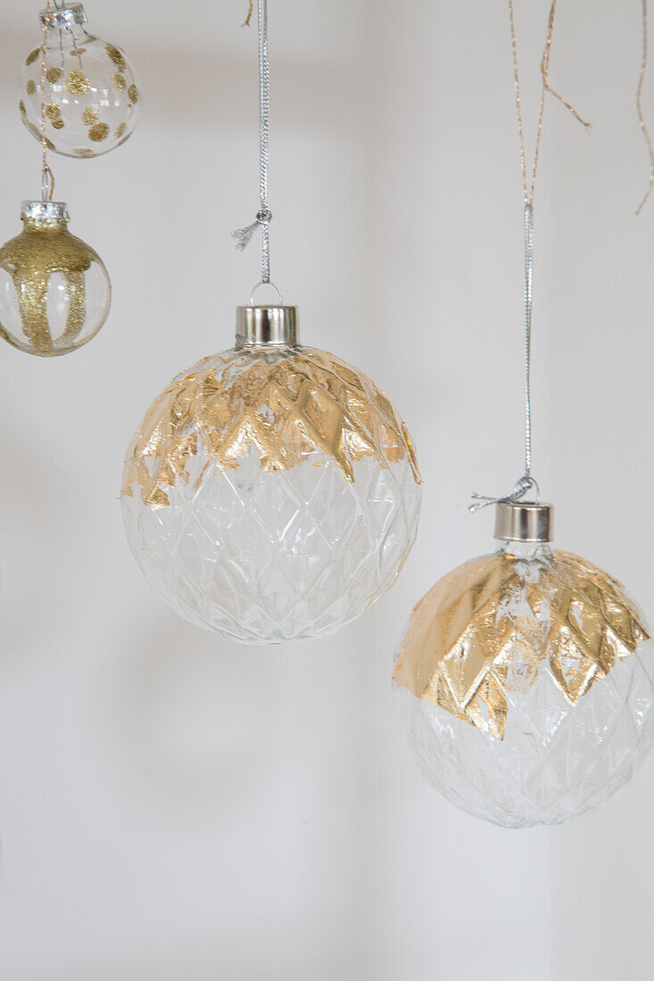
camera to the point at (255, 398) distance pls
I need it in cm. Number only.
37.3
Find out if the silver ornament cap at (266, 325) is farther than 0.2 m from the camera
Yes
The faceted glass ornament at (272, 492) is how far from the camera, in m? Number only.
0.366
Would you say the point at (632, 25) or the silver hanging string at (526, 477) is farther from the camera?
point at (632, 25)
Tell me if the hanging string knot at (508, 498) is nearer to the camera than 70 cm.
Yes
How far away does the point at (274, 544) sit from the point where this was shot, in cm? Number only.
36.7
